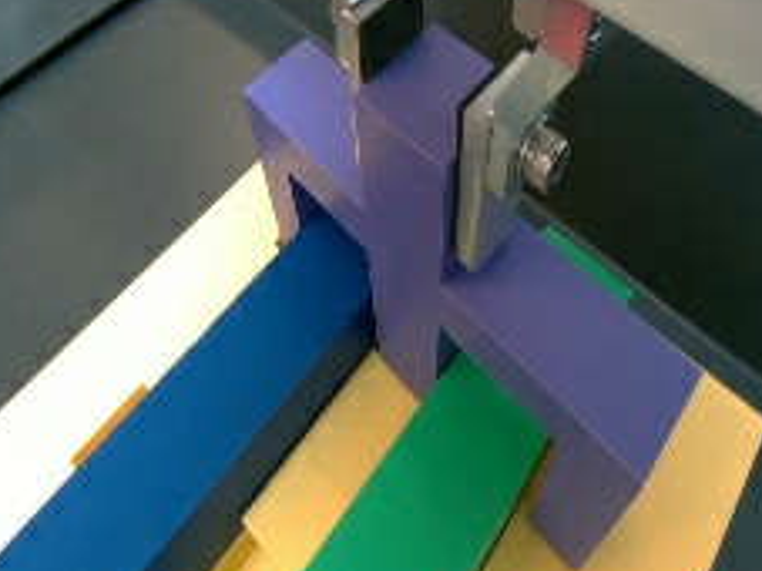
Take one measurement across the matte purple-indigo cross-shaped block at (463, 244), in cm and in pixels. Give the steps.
True size ≈ 15.3 cm
Edge pixels: (300, 48), (649, 469)
Apparent size = sqrt((649 - 300)^2 + (469 - 48)^2) = 547 px
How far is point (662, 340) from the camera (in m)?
0.14
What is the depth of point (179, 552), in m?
0.17
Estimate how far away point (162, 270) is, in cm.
23.3
